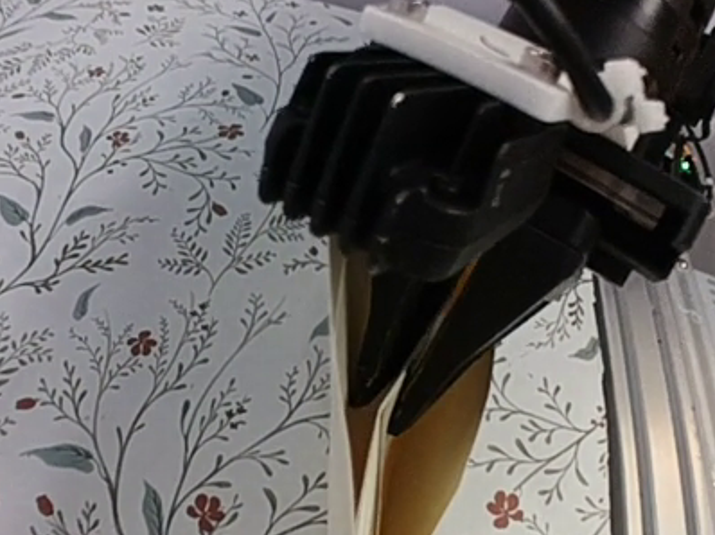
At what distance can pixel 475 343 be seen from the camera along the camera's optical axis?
163 mm

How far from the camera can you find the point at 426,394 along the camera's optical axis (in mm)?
173

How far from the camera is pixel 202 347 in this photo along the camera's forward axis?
0.926 feet

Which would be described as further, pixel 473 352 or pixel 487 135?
pixel 473 352

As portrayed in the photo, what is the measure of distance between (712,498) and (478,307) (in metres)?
0.23

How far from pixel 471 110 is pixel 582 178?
7.2cm

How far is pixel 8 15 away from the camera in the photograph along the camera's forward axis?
460 millimetres

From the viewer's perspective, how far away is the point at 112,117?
15.17 inches

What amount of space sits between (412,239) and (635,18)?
115 millimetres

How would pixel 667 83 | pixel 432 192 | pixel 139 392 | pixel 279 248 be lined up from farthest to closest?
1. pixel 279 248
2. pixel 139 392
3. pixel 667 83
4. pixel 432 192

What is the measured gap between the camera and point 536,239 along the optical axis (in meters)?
0.15

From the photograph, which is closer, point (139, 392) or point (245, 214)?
point (139, 392)

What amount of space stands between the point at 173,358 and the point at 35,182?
0.503 ft

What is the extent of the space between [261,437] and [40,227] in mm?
172

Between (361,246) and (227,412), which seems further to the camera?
(227,412)

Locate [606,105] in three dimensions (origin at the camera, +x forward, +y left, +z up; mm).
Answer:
(89, -39, 26)

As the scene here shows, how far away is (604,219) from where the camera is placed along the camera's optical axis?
0.15 meters

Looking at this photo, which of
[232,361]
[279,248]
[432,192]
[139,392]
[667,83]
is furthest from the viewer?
[279,248]

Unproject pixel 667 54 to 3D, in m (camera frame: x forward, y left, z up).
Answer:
(0.151, -0.087, 0.060)

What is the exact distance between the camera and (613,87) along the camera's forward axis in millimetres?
91

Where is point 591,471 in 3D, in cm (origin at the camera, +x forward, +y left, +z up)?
(28.1, -11.8, -10.2)

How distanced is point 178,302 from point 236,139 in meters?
0.14

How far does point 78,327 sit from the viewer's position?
272 millimetres
